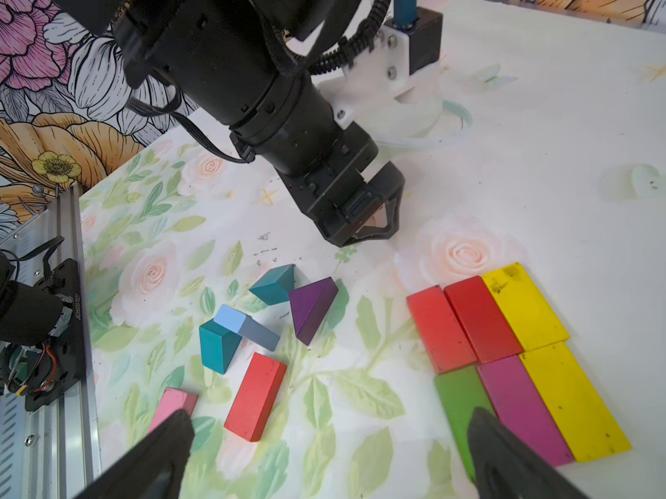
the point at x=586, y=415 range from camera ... 16.9 cm
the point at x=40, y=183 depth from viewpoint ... 50.9 cm
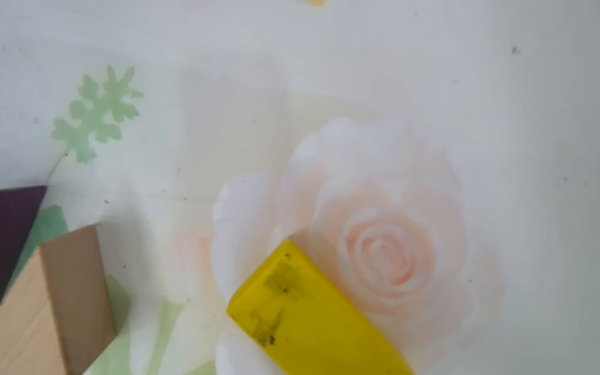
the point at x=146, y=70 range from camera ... 12.1 cm
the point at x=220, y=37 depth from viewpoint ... 12.1 cm
